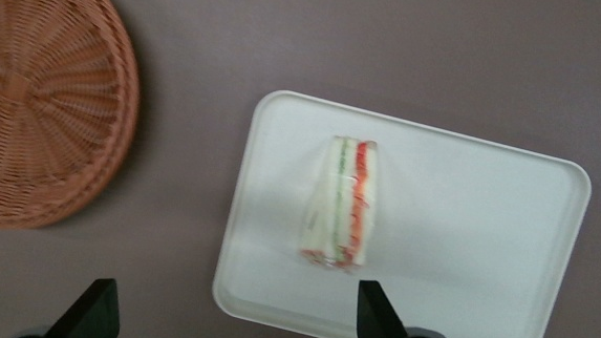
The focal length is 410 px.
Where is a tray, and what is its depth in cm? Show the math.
Pixel: (478, 244)
Edges: (234, 197), (561, 279)
Size in the image = √((561 - 234)² + (279 - 197)²) = 337 px
True size ≈ 38.2 cm
Distance from the camera = focal length × true size / size in the image = 410 × 38.2 / 337 = 46.5 cm
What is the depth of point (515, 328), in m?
0.468
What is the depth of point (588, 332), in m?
0.464
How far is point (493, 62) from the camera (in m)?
0.440
